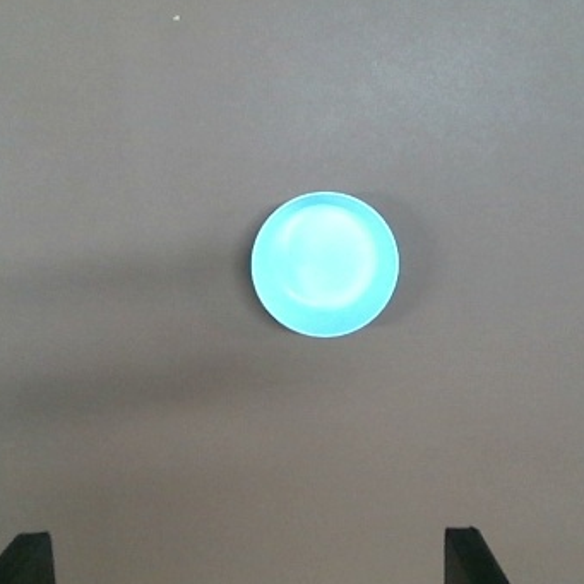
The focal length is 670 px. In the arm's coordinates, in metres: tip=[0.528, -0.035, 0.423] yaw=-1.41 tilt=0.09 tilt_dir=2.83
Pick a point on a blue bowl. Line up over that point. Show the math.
Blue bowl: pixel (326, 262)
Where the gripper would land: (296, 272)
Error right in the picture ≈ 0.027 m
Error up in the picture ≈ 0.008 m
Picture right, in the arm's axes = (cos(yaw), sin(yaw)) = (cos(-1.41), sin(-1.41)) = (0.160, -0.987)
Picture up, in the arm's axes = (-sin(yaw), cos(yaw)) = (0.987, 0.160)
Move = error right × picture right + error up × picture up = 0.027 × (0.160, -0.987) + 0.008 × (0.987, 0.160) = (0.012, -0.025) m
New position = tip + move = (0.528, -0.035) + (0.012, -0.025) = (0.540, -0.060) m
Length of the move = √(0.012² + (-0.025)²) = 0.028 m
Lined up before moving (within 0.02 m)? 0.028 ≥ 0.02, so no
